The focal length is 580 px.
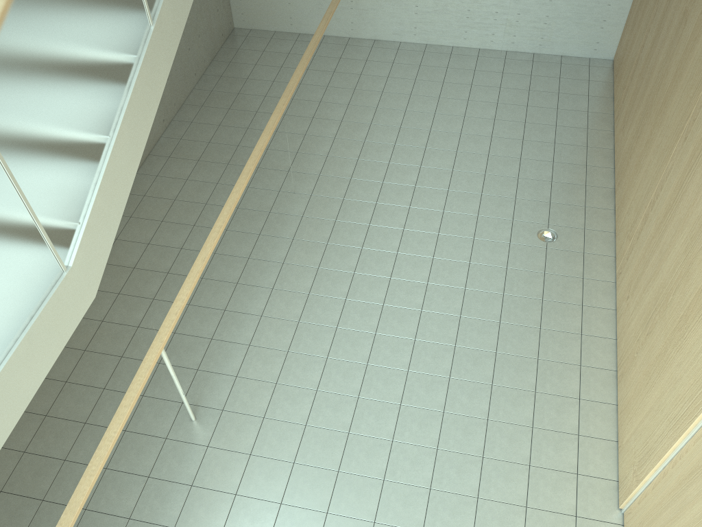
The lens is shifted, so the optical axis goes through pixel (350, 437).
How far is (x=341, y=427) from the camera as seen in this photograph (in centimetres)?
426

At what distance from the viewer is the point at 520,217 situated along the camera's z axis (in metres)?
5.42

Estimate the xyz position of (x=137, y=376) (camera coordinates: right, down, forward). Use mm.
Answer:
(-1270, -366, 3463)

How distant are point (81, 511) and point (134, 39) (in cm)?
282

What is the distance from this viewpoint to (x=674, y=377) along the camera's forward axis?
3314mm

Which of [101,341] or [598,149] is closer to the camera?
[101,341]

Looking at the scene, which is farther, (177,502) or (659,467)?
(177,502)

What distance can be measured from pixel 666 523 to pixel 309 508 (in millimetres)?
2131

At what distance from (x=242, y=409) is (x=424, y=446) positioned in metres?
1.38

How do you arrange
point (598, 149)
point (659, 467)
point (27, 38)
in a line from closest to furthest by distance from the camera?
point (27, 38) → point (659, 467) → point (598, 149)

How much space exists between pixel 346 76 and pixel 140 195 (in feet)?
9.60

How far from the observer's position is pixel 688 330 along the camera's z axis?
10.6ft

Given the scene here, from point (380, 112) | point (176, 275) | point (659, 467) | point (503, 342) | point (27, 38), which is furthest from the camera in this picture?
point (380, 112)

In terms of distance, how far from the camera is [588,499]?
3.91m

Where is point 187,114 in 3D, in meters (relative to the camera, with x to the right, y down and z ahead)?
(-1.81, -3.58, 6.45)

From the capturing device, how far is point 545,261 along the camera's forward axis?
5104mm

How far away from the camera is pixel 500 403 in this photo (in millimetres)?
4332

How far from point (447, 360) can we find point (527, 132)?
127 inches

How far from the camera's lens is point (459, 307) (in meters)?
4.84

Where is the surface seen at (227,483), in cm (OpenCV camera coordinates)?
(-85, 31, 404)

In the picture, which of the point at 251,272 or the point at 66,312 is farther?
the point at 251,272

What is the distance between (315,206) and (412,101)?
2064 mm

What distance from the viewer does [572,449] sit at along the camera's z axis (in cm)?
411
